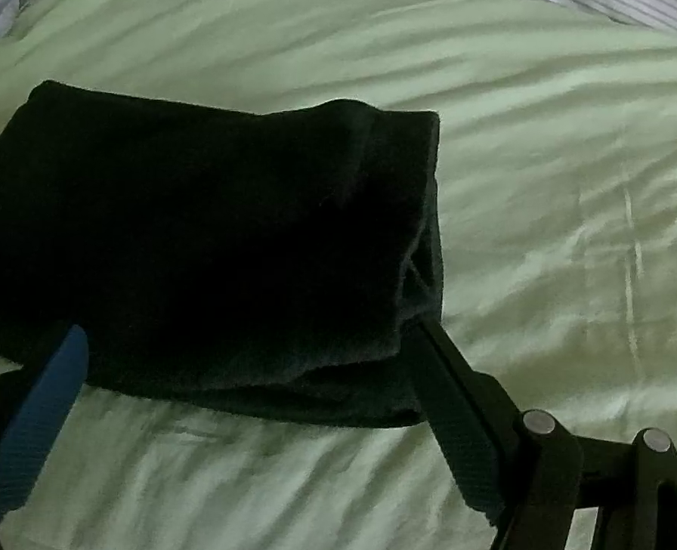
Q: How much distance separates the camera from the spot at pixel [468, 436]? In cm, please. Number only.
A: 8.9
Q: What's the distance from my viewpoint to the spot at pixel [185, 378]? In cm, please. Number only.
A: 14.6
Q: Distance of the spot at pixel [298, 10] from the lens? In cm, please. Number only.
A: 32.0
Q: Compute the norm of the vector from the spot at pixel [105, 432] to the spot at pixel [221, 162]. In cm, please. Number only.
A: 12.2
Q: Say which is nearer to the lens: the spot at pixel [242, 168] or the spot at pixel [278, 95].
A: spot at pixel [242, 168]
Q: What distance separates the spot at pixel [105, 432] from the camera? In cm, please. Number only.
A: 16.7
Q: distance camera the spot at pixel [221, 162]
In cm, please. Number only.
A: 17.1
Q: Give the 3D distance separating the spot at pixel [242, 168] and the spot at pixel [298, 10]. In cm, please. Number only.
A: 22.4
